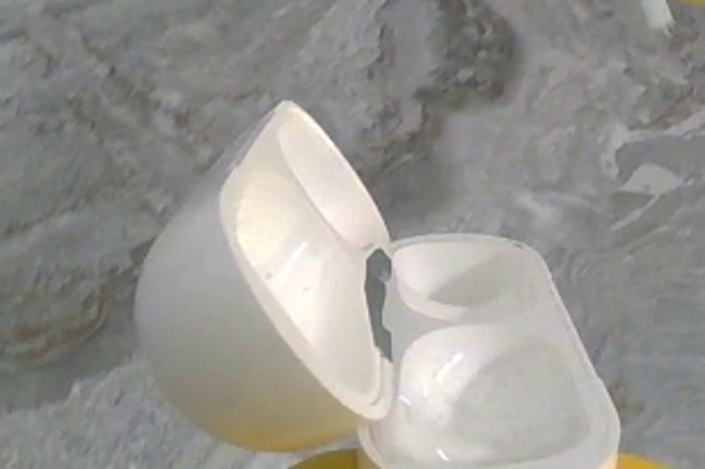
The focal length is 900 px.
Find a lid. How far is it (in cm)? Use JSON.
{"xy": [262, 284], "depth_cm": 6.1}
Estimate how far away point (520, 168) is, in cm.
40.9
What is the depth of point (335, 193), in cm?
10.1
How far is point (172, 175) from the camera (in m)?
0.347
